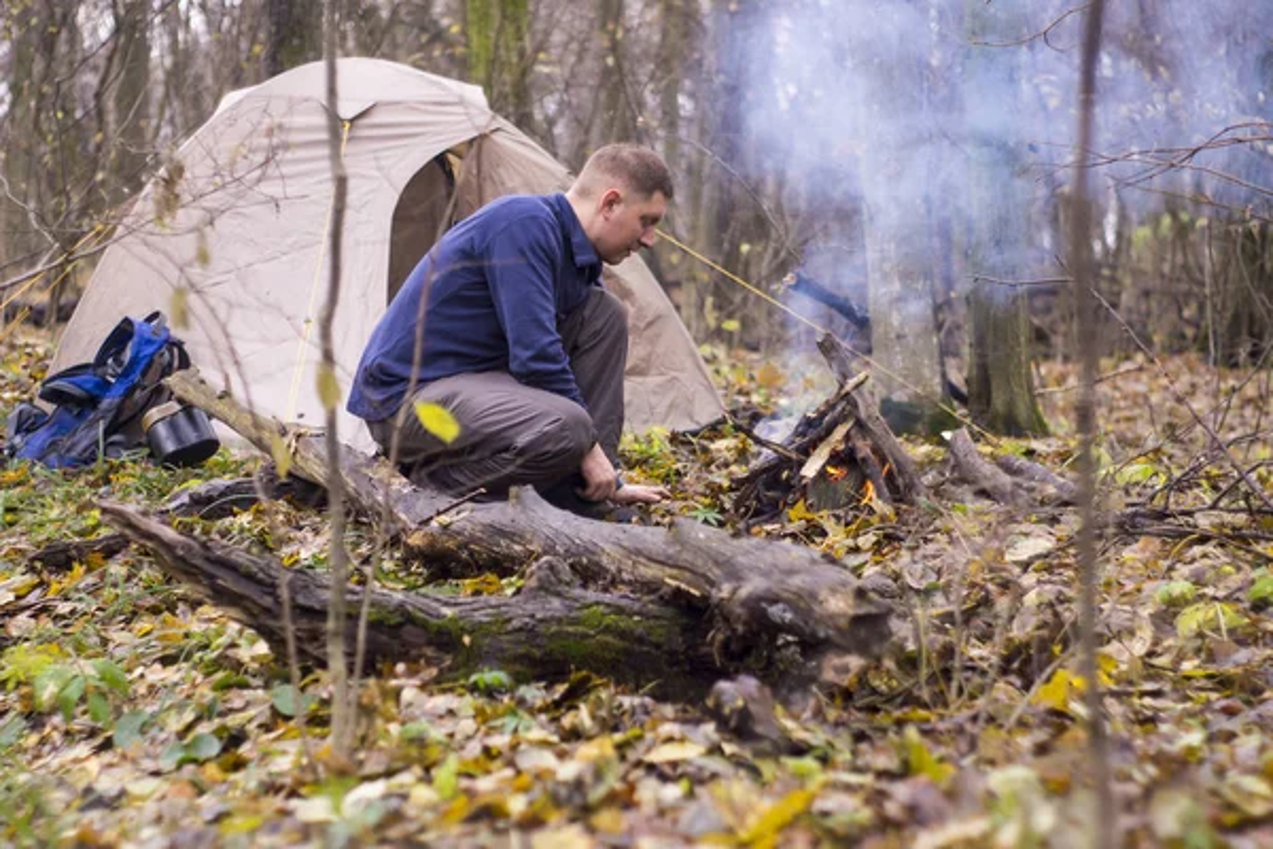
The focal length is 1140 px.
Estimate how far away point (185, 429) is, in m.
4.840
